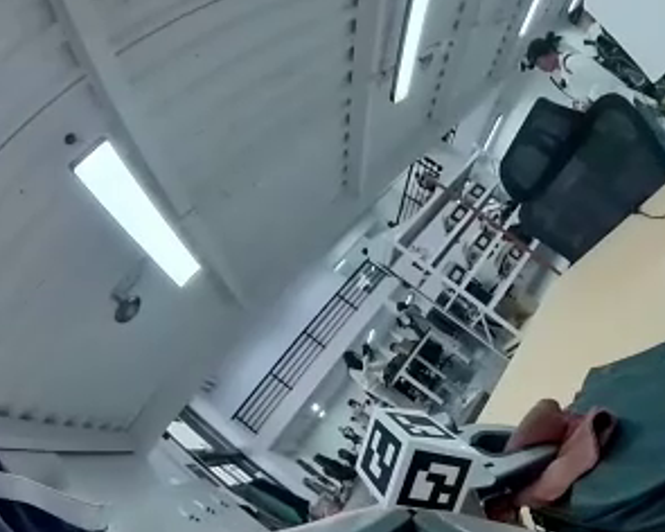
the spot at <305, 145> range from camera ... 322 cm
the spot at <197, 194> range from camera ... 255 cm
the spot at <370, 122> range from camera ... 348 cm
the spot at <451, 339> range from camera ... 364 cm
the spot at <210, 528> range from camera ... 191 cm
the spot at <447, 57> range from camera ... 380 cm
the spot at <224, 512> camera range ... 221 cm
